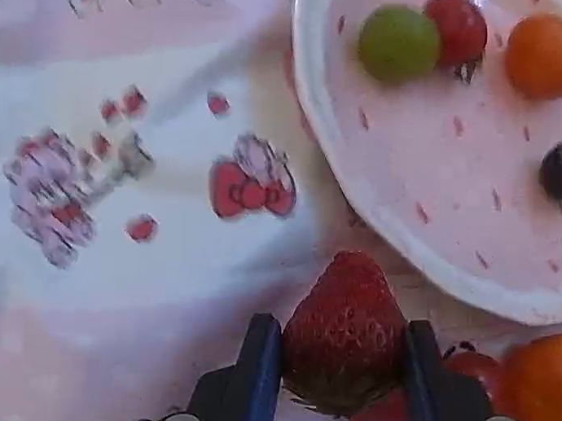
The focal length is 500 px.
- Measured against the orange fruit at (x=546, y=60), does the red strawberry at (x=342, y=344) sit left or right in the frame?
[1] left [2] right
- [1]
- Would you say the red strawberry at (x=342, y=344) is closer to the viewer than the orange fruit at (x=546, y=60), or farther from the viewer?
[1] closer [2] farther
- [1]
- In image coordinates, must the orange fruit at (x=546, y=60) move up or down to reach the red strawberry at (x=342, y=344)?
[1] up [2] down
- [2]
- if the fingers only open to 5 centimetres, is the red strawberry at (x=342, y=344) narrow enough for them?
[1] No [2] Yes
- [2]
